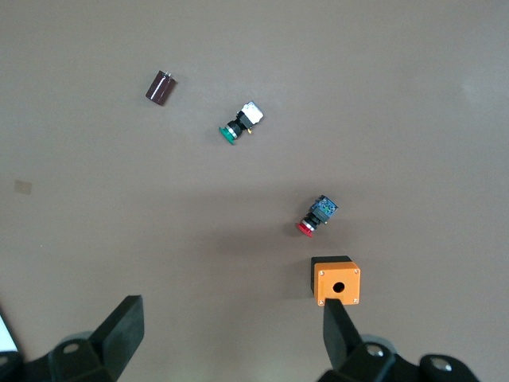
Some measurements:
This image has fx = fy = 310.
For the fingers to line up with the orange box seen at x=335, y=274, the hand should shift 15.7 cm to the right.
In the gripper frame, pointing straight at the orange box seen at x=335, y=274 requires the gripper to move down.
